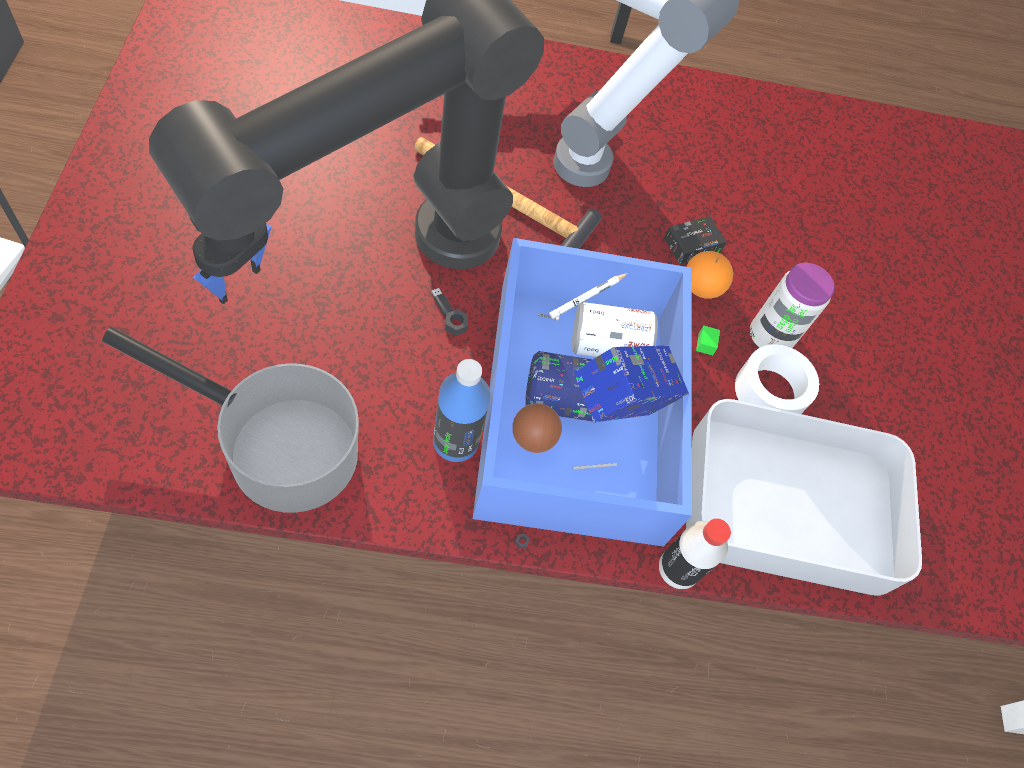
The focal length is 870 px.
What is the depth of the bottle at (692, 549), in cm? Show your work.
True span ≈ 5.4 cm
Edge pixels: (679, 536), (712, 568)
Apparent span = √((712 - 679)² + (568 - 536)²) = 46 px
Distance from the camera = focal length × true span / apparent span = 870 × 5.4 / 46 = 102.1 cm
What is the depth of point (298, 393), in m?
1.18
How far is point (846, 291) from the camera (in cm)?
142.6
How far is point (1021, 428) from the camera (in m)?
1.34
